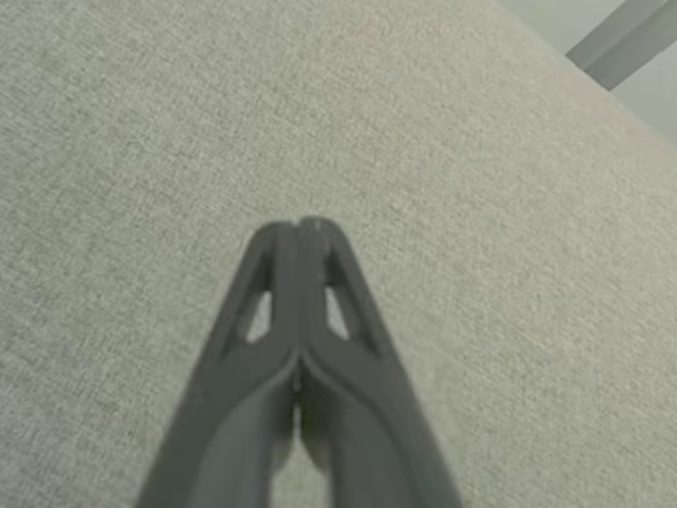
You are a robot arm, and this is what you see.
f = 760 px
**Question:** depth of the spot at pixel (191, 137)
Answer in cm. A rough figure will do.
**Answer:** approximately 24 centimetres

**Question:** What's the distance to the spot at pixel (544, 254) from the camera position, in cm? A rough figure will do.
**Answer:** approximately 33 centimetres

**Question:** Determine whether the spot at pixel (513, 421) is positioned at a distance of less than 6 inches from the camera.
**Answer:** nope

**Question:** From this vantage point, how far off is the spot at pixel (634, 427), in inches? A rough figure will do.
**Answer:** approximately 12 inches

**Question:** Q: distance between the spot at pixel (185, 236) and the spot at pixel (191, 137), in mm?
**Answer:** approximately 38 millimetres

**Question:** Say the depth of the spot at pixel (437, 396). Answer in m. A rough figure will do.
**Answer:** approximately 0.25 metres

